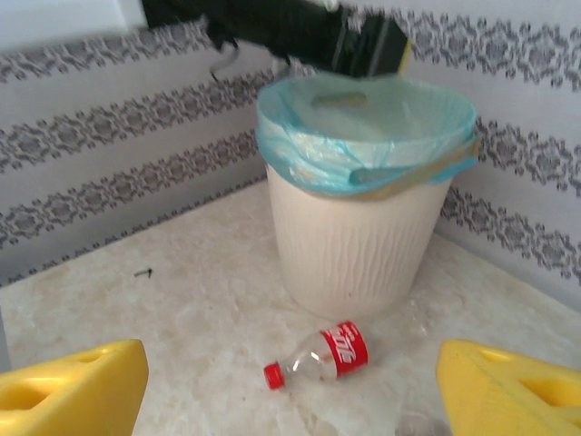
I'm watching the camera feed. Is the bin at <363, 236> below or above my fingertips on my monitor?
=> In the photo, the bin at <363, 236> is above the fingertips.
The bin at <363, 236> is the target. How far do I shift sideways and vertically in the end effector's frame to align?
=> It's 3.4 in to the right and 5.0 in down.
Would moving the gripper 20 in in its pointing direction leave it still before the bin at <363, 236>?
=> no
